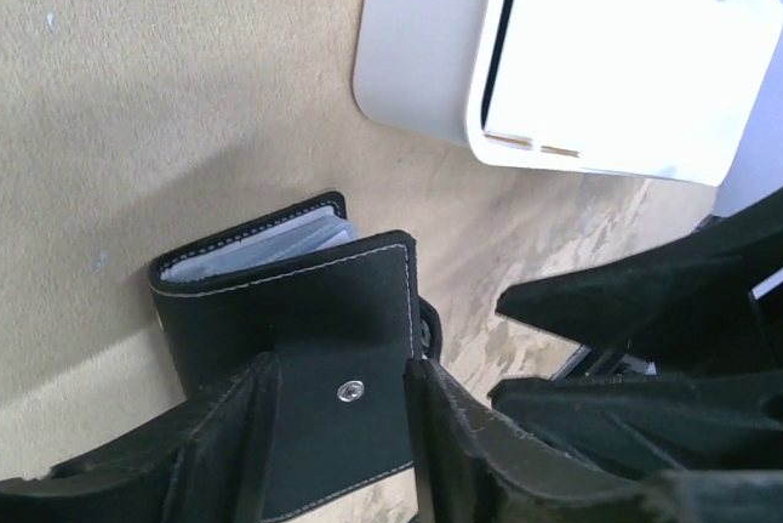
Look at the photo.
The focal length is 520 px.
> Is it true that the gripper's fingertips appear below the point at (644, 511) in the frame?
No.
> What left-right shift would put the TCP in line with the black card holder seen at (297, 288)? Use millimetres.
Left: 12 millimetres.
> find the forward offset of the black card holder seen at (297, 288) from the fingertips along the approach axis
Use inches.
0.5 inches.
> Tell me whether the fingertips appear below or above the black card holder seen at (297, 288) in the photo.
Below.
